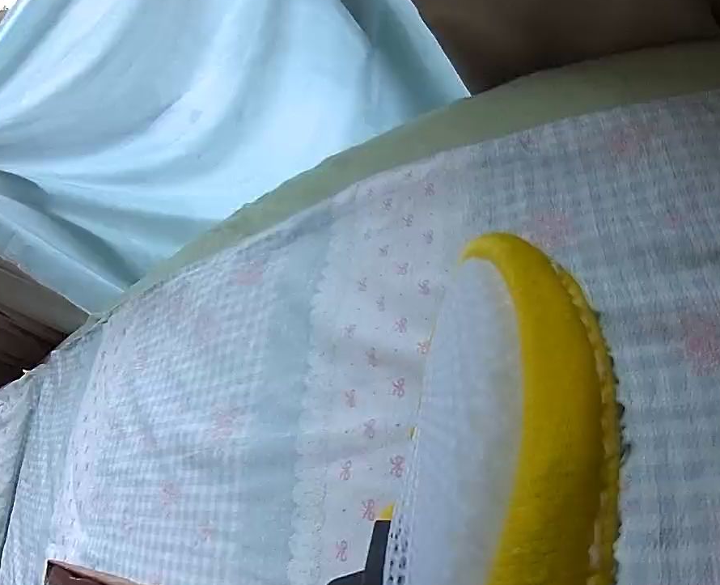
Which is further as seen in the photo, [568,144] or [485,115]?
[485,115]

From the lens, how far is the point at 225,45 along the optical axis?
775 mm

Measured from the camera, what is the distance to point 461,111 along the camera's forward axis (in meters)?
0.562

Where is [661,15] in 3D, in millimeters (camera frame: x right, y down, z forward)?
(308, -338, 421)

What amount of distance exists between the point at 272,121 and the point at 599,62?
593mm

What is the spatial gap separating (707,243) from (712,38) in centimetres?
34.9

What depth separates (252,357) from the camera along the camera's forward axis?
518mm

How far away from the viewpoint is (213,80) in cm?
83.0

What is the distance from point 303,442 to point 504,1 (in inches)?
20.26

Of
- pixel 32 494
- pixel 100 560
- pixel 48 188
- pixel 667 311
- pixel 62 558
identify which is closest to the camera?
pixel 667 311

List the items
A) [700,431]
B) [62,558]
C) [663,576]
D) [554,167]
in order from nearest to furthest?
1. [663,576]
2. [700,431]
3. [554,167]
4. [62,558]

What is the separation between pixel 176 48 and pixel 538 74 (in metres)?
0.615

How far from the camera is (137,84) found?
2.740 feet

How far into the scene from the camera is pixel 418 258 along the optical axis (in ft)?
1.447

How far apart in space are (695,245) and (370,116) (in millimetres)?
690

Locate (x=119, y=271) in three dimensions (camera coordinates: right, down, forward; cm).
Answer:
(-68.6, -9.3, 130.9)

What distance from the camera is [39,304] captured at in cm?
115.5

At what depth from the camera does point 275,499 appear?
0.388 m

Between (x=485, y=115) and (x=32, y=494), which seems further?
(x=32, y=494)

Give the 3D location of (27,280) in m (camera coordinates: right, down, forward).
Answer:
(-0.894, -0.092, 1.127)

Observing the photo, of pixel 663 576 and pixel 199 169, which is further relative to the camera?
pixel 199 169

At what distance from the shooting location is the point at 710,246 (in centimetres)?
27.7

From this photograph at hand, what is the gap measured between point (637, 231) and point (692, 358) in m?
0.111
